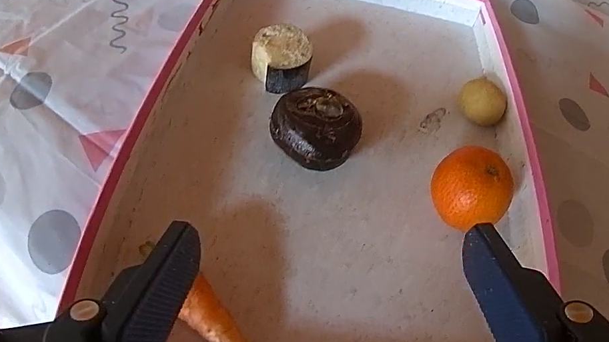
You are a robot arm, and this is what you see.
On the image's horizontal axis, does the small yellow fruit at <483, 103> fall left or right of the tray at <339, 275>?
=> Right.
The small yellow fruit at <483, 103> is fixed in place. Closer to the camera or farther from it: which way does the carrot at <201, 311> have to go to reach it?
=> Farther.
With respect to the tray at <339, 275>, is the carrot on the right or the left as seen in the photo?
=> Left.
I need the carrot at the dark brown fruit at <317, 124>. Do I move it left or right in the picture?
=> Right.
If the robot picked up the tray at <339, 275>, which way would it have to carry it in the image to reach the small yellow fruit at <483, 103>, down or up?
=> Up.
Looking from the tray at <339, 275> in the image, is the dark brown fruit at <317, 124> up or down?
=> Up.
Is a finger opening of 30 millimetres too small for the dark brown fruit at <317, 124>?
=> Yes.
